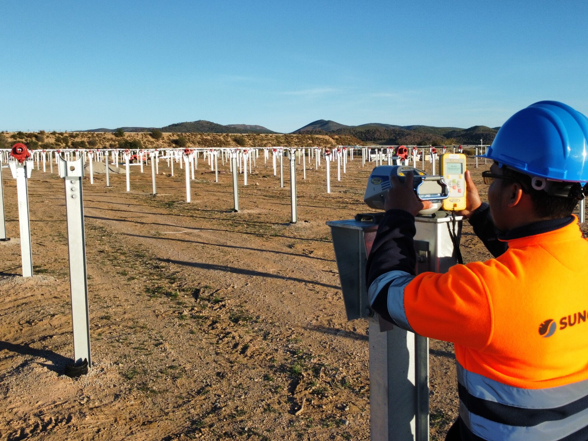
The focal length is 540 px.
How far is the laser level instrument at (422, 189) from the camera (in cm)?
163.6
